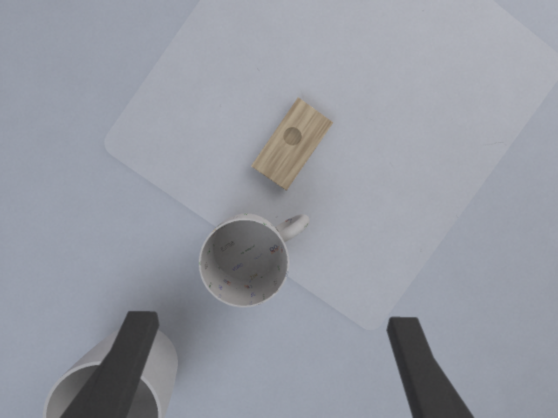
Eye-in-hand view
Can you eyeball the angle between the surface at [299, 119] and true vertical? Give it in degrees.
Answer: 90°
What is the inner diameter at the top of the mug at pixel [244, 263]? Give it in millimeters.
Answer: 67 mm
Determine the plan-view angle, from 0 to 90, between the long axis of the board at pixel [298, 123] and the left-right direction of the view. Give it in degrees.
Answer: 55°
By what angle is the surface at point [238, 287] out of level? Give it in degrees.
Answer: 88°
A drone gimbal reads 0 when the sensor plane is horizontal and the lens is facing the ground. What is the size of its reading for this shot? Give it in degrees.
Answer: 5°
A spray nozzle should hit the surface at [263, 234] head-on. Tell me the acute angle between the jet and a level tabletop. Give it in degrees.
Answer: 90°
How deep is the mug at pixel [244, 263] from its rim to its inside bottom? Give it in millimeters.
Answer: 70 mm
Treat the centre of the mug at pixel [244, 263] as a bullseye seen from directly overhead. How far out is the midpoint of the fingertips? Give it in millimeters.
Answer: 21 mm
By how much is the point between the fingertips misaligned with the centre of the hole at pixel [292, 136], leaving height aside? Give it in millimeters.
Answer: 95 mm
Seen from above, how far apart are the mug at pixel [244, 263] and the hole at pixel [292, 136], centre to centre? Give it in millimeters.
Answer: 114 mm
